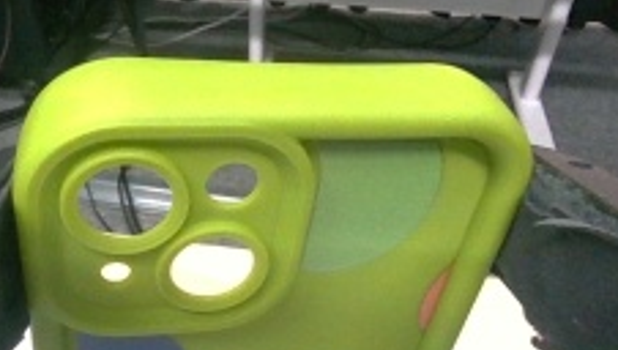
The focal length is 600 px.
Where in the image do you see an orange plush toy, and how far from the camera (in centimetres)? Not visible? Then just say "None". None
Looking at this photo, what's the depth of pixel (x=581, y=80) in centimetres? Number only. 186.1
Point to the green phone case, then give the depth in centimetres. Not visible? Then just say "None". (x=266, y=272), 8.4 cm
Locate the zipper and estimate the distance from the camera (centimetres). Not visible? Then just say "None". None
